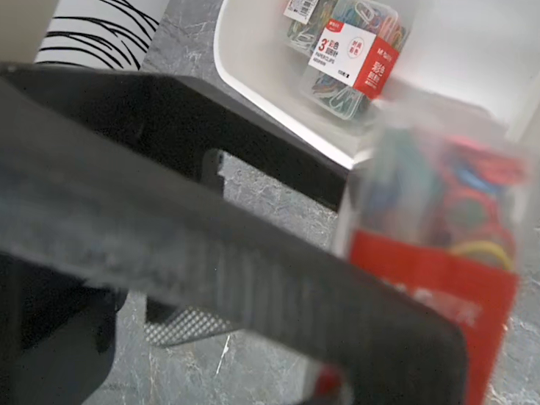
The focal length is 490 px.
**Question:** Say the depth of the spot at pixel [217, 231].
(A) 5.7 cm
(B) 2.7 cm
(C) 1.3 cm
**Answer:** A

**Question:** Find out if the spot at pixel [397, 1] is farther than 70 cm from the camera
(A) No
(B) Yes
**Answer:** A

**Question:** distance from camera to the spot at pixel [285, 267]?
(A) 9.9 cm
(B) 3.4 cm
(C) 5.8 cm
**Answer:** C

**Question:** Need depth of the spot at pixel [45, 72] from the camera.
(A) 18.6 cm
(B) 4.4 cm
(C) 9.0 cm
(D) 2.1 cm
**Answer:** C

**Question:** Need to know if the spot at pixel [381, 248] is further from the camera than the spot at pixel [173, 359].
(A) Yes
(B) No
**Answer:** B

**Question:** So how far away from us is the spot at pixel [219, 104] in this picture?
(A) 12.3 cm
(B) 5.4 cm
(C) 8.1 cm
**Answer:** A

